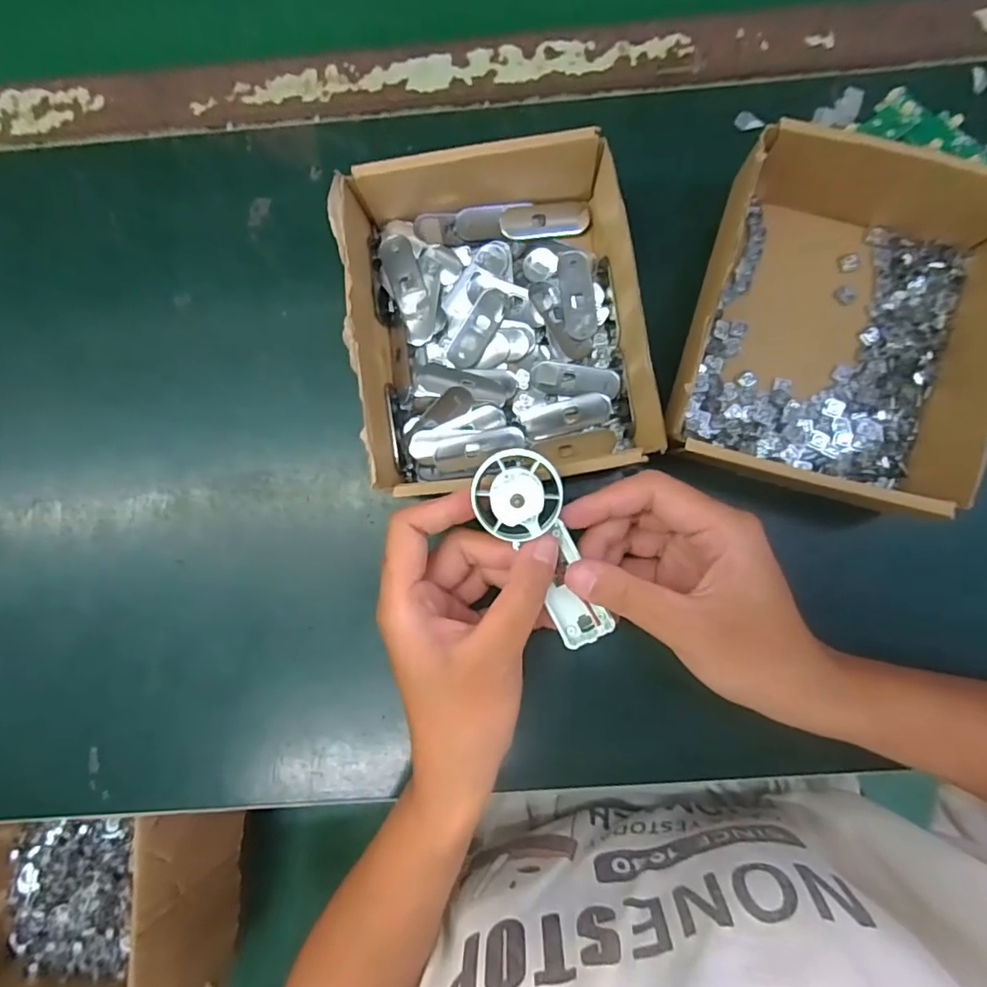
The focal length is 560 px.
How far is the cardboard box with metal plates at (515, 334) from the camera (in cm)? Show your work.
Edges: (508, 139), (565, 477)
Physical size: about 18.3 cm
Apparent size = sqrt((565 - 508)^2 + (477 - 139)^2) = 343 px
Depth = focal length * physical size / apparent size = 560 * 18.3 / 343 = 29.9 cm
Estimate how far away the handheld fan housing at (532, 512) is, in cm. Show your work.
Edges: (500, 452), (576, 650)
Physical size: about 9.4 cm
Apparent size = sqrt((576 - 500)^2 + (650 - 452)^2) = 212 px
Depth = focal length * physical size / apparent size = 560 * 9.4 / 212 = 24.8 cm
